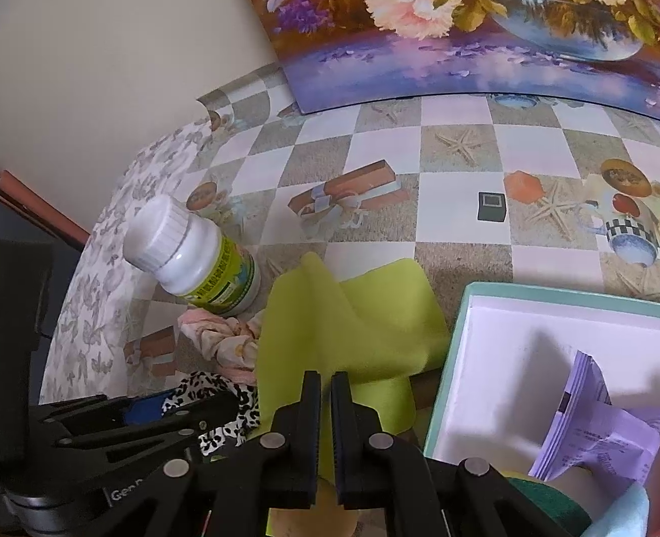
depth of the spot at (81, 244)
1148 millimeters

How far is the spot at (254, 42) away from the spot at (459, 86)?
297 millimeters

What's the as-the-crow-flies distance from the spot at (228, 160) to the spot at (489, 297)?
331 millimeters

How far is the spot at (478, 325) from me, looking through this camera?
160 millimeters

